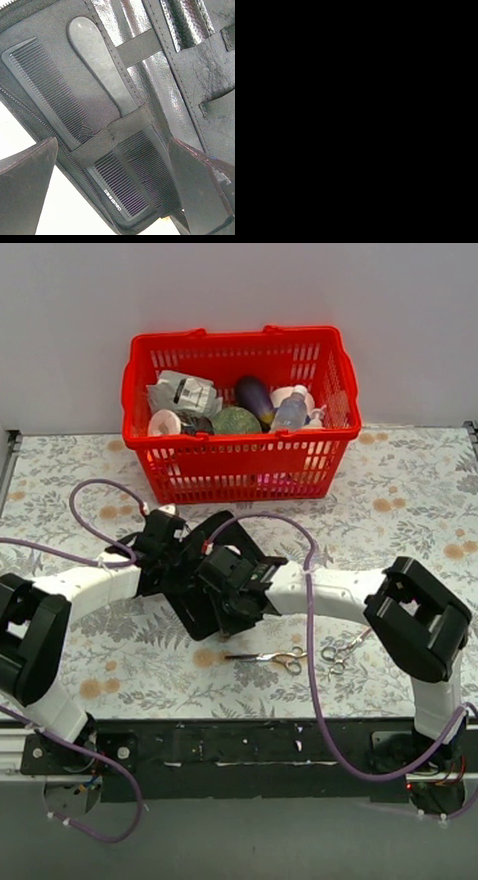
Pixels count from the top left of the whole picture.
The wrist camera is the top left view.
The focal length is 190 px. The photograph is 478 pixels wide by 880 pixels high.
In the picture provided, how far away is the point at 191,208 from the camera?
106 millimetres

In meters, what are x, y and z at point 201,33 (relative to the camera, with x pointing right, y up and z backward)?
(0.061, 0.062, -0.141)

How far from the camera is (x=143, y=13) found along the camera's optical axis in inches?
5.45

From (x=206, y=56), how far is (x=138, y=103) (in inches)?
2.54

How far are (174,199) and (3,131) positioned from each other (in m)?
0.17

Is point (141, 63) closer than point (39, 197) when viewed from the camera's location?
No

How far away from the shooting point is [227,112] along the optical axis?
0.546 ft

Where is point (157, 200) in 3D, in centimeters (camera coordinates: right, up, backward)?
(4.1, -8.4, -19.3)

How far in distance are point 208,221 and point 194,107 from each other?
0.338 feet

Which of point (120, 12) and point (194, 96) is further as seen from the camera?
point (194, 96)

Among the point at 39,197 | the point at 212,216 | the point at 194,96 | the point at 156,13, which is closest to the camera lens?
the point at 212,216

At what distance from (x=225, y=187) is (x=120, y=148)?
3.87 inches

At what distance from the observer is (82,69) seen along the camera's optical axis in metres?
0.14

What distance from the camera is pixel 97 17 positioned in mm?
136

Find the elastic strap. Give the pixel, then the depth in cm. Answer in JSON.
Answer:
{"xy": [114, 134], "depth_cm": 16.0}

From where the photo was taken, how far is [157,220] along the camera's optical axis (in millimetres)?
216

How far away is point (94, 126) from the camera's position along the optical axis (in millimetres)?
154

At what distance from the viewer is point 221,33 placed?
0.473 feet

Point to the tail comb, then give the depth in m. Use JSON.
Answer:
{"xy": [101, 68], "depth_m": 0.143}
